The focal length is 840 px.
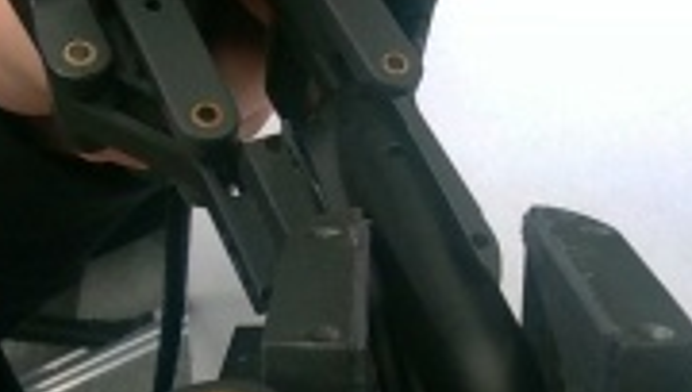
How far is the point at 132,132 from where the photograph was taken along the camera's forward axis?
0.140 metres

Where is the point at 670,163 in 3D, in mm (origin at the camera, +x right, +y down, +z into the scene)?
(134, -13, 342)

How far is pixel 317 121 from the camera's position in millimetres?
167

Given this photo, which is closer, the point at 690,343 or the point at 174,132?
the point at 690,343

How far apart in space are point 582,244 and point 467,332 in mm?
17

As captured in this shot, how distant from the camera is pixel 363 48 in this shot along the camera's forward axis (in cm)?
14.7

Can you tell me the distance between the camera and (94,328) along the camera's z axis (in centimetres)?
145.6

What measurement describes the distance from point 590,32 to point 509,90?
0.051 m

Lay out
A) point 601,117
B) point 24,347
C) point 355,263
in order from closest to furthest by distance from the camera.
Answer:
1. point 355,263
2. point 601,117
3. point 24,347

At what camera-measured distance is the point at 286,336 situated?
3.11 inches

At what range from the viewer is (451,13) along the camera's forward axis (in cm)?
49.5

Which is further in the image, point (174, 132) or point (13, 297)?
point (13, 297)

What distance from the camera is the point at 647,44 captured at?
0.403 meters

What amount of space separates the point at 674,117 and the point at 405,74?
253 mm

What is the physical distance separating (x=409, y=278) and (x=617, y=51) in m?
0.337

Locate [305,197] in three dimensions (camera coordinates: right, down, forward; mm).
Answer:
(-6, 1, 136)

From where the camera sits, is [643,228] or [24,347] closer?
[643,228]

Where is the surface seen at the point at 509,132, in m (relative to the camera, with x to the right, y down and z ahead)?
(0.078, -0.029, 0.399)

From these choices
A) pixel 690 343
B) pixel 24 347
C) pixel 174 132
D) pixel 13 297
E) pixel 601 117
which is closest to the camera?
pixel 690 343

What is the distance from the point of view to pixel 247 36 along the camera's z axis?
202 mm

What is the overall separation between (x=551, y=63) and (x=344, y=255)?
1.146 feet

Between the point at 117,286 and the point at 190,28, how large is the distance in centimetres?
148.8

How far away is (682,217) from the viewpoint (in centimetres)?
31.9
